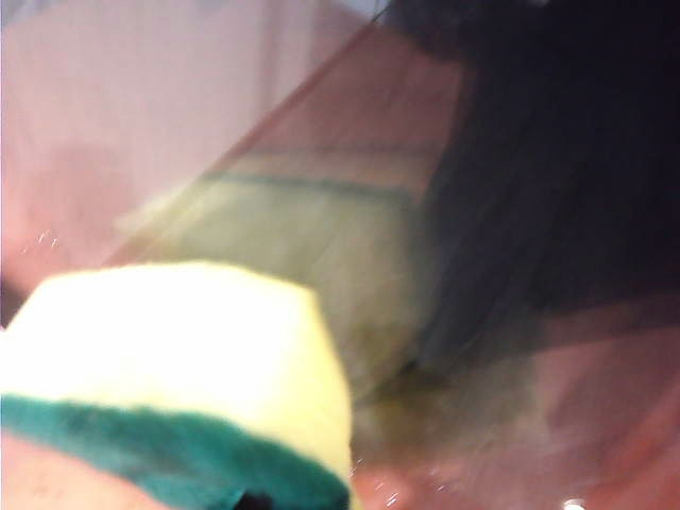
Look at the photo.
Please tell me the depth of the spot at pixel (624, 231) as seen from the camera.
18.6 in

How far is the spot at pixel (539, 231) from where the picture was taken?
17.8 in

The spot at pixel (291, 50) — depth?
20.3 in

Say the depth of the spot at pixel (90, 266).
13.7 in

closest to cam between the spot at pixel (116, 225) and the spot at pixel (222, 60)?
the spot at pixel (116, 225)

I'd like the distance from the camera to the spot at pixel (587, 287).
17.0 in

How far from the spot at pixel (624, 231) is the spot at pixel (90, 266)?
18.5 in

